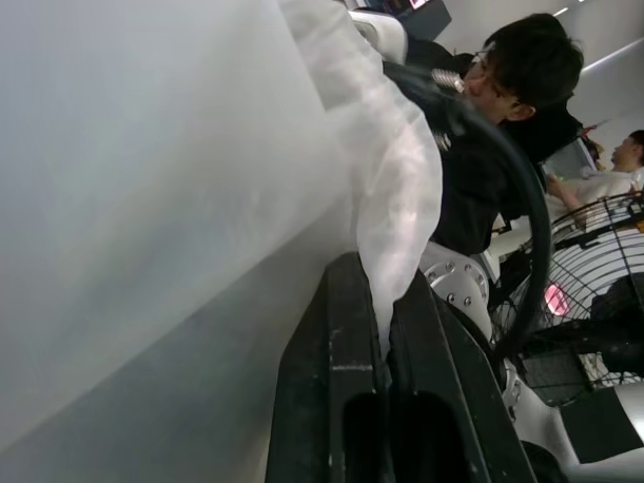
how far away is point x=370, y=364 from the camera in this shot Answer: Approximately 0.062 m.
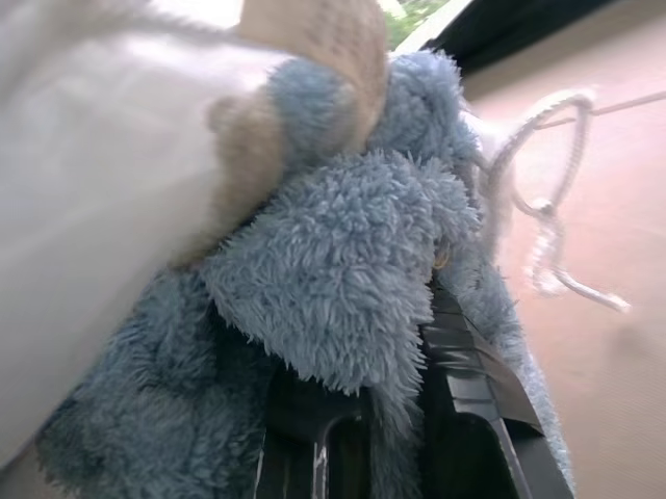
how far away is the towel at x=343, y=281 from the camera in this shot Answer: Approximately 0.058 m.
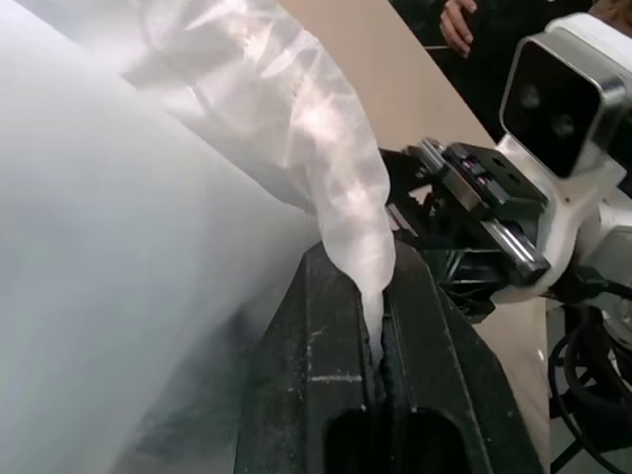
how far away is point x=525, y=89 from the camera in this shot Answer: Approximately 0.184 m.
